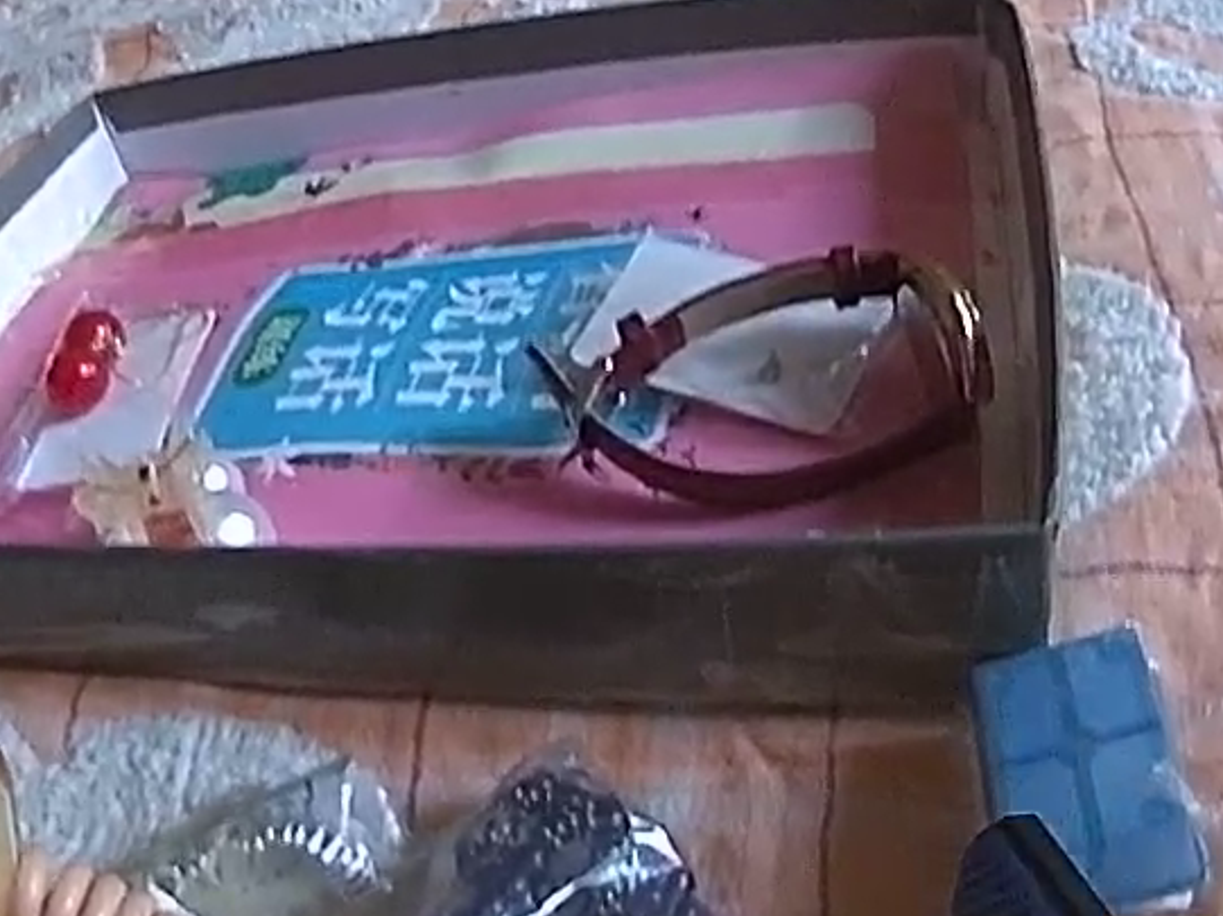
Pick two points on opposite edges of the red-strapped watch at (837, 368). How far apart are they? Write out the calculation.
Physical size: about 8.4 cm
Endpoints: (578, 455), (982, 321)
Apparent size = sqrt((982 - 578)^2 + (455 - 321)^2) = 426 px
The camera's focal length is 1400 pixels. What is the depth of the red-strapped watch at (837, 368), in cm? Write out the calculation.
Depth = focal length * physical size / apparent size = 1400 * 8.4 / 426 = 27.6 cm
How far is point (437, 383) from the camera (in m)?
0.327
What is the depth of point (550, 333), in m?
0.329
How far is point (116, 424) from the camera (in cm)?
34.0
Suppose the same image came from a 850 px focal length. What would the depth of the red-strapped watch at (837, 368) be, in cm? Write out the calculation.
Depth = focal length * physical size / apparent size = 850 * 8.4 / 426 = 16.8 cm
